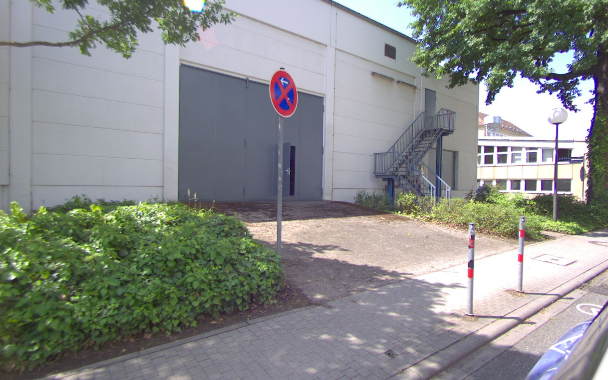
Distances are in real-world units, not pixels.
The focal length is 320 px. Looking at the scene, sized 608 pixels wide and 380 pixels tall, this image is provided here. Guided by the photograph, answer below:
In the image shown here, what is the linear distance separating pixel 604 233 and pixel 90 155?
15.0 metres

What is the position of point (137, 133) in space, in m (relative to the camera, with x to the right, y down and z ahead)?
(-4.76, -1.57, 9.19)

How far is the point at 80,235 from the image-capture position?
12.9 feet

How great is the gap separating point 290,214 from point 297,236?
226 centimetres

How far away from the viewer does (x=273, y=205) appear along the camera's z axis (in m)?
10.1

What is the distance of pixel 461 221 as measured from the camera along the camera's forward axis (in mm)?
9429

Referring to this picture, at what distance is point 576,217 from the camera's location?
1147 cm

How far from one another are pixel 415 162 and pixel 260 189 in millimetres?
7190

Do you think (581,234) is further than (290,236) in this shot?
Yes

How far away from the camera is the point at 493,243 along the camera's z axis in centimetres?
759

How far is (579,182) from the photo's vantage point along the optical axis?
87.9 feet

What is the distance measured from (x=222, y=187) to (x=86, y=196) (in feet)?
12.4

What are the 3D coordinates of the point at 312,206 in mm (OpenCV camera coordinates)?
(278, 523, 10556)

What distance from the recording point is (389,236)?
24.3 ft

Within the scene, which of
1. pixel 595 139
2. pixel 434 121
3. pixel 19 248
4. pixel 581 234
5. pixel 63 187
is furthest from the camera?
pixel 434 121

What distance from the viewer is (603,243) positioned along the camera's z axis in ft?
27.2

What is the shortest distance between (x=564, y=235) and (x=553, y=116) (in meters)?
3.96

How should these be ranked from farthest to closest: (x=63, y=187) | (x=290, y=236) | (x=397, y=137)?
(x=397, y=137), (x=63, y=187), (x=290, y=236)

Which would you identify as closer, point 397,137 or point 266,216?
point 266,216

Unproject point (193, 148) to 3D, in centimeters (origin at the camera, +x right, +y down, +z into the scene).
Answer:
(-348, -126, 1017)

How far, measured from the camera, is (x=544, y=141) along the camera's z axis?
1131 inches

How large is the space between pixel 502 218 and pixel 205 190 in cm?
871

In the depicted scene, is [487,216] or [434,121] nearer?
[487,216]
